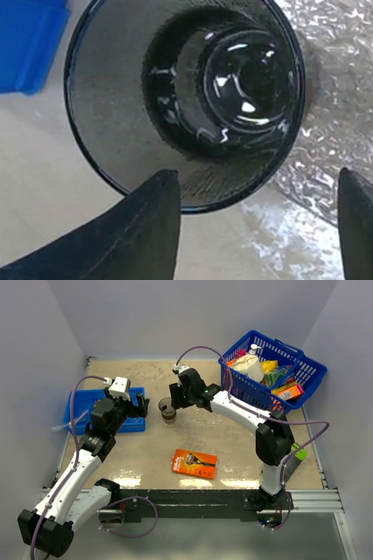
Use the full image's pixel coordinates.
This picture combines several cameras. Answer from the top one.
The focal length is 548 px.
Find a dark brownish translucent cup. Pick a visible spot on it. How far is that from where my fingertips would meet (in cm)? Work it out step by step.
Where the fingertips would meet: at (256, 182), depth ≈ 14.9 cm
Dark brownish translucent cup: at (182, 87), depth ≈ 24.1 cm
Forward = object depth − fingertip depth = 24.1 − 14.9 = 9.2 cm
Right of the fingertips ≈ -3.4 cm
Down from the fingertips ≈ -3.1 cm
Straight-line distance = √(forward² + right² + down²) = √(9.2² + (-3.4)² + (-3.1)²) = 10.3 cm
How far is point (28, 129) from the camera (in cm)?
32.0
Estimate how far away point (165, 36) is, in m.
0.222
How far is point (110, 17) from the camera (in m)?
0.188
